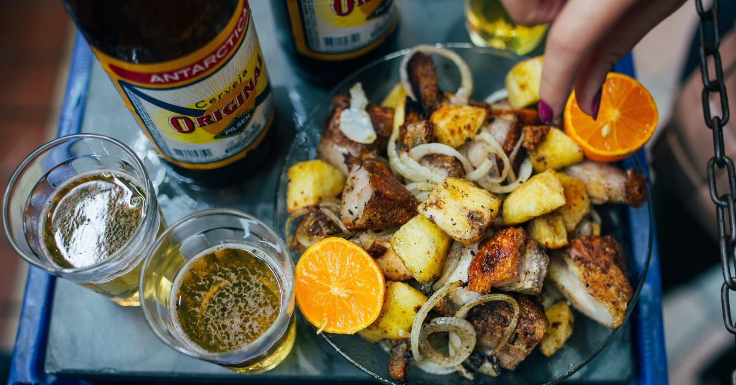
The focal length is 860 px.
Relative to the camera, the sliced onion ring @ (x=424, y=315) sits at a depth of 388 mm.
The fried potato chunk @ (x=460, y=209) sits 387 mm from the camera.
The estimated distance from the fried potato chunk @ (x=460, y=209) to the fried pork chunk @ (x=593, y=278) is 72 mm.
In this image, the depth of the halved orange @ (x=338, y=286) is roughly 390 mm.
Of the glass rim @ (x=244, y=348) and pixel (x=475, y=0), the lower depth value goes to the glass rim @ (x=244, y=348).
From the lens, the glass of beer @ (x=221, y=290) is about 407 mm away.
